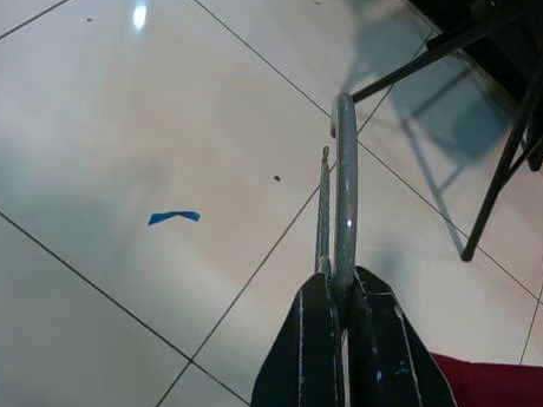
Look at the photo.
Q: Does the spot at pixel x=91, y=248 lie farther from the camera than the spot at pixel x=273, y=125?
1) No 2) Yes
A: 1)
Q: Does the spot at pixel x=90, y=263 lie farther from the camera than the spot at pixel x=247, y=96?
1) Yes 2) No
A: 2)
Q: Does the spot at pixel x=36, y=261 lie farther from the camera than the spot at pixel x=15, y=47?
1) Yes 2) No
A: 2)
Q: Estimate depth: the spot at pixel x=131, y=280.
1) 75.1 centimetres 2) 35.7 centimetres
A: 1)
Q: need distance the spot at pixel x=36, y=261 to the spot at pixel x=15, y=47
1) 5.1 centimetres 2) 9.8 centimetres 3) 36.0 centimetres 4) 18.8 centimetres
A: 3)
